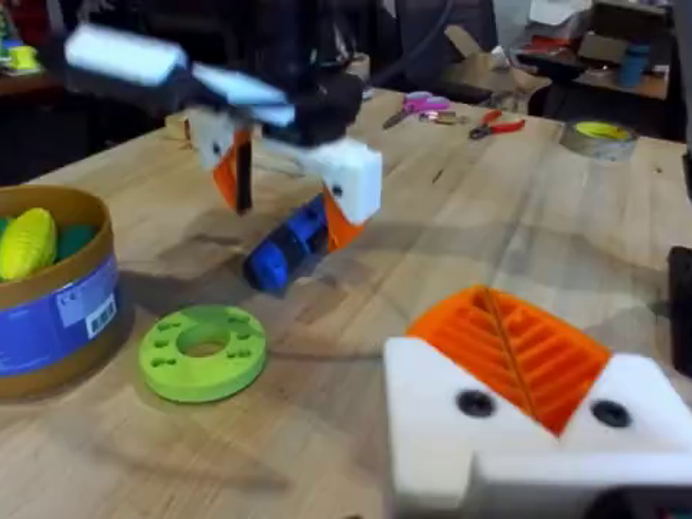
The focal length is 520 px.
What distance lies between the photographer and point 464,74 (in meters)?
1.518

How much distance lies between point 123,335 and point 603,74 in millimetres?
1867

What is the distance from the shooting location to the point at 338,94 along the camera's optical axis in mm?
399

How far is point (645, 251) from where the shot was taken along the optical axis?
21.59 inches

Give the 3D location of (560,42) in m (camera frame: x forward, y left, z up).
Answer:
(2.003, -0.822, 0.832)

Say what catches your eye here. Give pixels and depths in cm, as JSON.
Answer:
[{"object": "blue screwdriver", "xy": [284, 251], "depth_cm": 46.3}, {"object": "bucket", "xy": [10, 309], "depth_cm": 31.1}]

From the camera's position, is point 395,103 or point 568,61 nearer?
point 395,103

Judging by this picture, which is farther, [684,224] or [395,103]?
[395,103]

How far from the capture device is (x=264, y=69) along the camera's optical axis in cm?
37.4

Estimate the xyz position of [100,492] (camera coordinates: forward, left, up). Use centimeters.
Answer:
(30.3, 14.1, -13.4)

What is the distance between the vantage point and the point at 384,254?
1.725ft

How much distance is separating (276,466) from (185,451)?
5.8 cm

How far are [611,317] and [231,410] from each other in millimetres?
329

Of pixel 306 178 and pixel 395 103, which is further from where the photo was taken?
pixel 395 103

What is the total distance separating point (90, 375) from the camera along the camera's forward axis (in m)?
0.378

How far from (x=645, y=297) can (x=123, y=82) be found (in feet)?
1.512

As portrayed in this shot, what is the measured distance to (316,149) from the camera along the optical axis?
0.406 m

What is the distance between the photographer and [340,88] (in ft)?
1.317
